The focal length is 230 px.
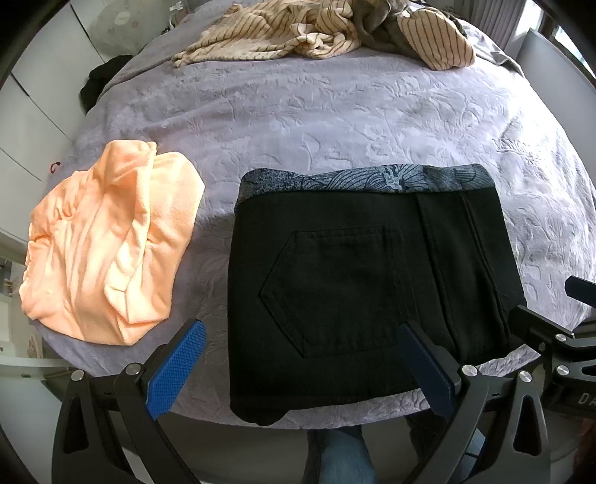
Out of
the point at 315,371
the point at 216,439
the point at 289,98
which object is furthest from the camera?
the point at 216,439

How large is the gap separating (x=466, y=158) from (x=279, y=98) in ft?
1.039

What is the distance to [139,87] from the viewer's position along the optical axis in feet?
1.357

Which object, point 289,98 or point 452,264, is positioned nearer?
point 452,264

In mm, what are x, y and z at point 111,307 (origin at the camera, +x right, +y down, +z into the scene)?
(-221, 65, 194)

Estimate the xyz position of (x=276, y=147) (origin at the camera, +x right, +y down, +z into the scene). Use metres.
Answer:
(-0.032, -0.141, 0.287)

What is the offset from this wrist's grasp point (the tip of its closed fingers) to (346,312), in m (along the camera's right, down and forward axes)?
(0.038, 0.014, 0.048)

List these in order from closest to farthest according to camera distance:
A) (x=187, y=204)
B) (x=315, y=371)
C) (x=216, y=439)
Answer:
(x=315, y=371) < (x=187, y=204) < (x=216, y=439)

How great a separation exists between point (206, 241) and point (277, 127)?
0.621 feet

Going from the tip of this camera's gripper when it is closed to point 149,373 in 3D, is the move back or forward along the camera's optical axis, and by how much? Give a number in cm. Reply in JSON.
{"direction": "back", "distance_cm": 7.0}

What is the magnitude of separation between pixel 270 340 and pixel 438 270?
159 millimetres

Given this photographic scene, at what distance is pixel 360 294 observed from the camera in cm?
18.5

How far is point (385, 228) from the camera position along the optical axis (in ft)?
0.664

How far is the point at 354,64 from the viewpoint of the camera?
0.336 metres

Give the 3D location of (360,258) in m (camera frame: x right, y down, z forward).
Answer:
(0.052, 0.005, 0.195)

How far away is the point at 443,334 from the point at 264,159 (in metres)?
0.288

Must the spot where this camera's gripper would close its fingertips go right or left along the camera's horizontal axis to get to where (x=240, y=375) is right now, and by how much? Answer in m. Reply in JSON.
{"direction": "left", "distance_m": 0.047}

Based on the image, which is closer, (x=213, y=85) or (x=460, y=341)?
(x=460, y=341)

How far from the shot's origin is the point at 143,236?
237mm

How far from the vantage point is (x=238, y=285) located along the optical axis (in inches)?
7.52

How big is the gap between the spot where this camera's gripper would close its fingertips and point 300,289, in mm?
56

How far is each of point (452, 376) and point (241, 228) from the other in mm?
202

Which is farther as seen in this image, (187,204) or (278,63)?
(278,63)

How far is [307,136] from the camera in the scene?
0.289m

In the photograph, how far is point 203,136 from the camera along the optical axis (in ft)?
0.994

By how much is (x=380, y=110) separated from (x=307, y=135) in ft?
0.418

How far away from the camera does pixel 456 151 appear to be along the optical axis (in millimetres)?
275
